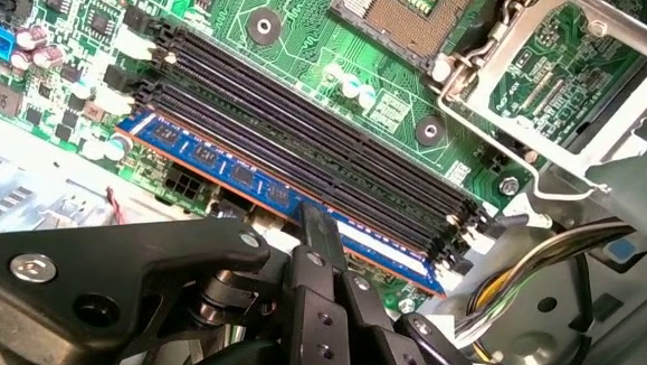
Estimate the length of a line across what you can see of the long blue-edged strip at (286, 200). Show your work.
Actual size ≈ 13.2 cm
Opposite edges: (128, 117), (436, 279)
Size in pixels = √((436 − 128)² + (279 − 117)²) = 348 px
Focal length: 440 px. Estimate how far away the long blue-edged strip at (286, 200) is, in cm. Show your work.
Depth = focal length × actual size ÷ size in pixels = 440 × 13.2 ÷ 348 = 16.7 cm
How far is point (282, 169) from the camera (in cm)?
17.7
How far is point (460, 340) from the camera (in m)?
0.208
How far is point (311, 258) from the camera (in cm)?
12.4
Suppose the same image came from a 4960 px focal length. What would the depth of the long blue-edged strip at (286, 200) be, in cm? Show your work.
Depth = focal length × actual size ÷ size in pixels = 4960 × 13.2 ÷ 348 = 188.1 cm
